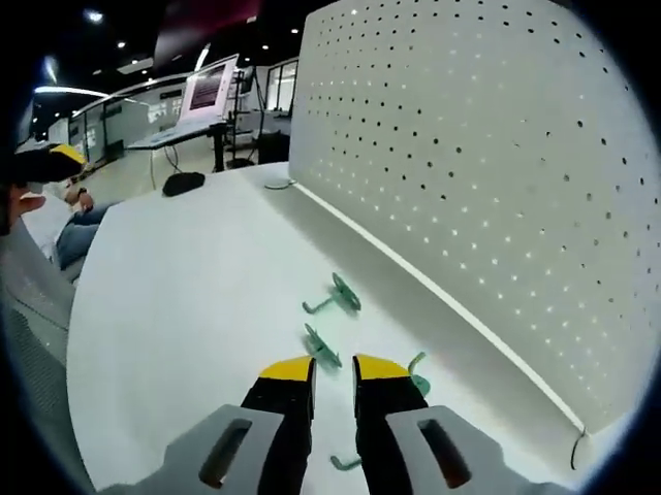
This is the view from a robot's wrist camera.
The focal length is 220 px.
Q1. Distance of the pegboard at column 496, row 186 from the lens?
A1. 0.143 metres

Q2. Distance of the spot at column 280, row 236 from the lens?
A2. 0.277 metres

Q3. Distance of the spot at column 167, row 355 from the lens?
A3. 0.128 metres

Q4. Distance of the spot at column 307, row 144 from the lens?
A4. 0.343 metres

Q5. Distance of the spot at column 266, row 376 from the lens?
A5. 0.077 metres

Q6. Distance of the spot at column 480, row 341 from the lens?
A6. 0.179 metres

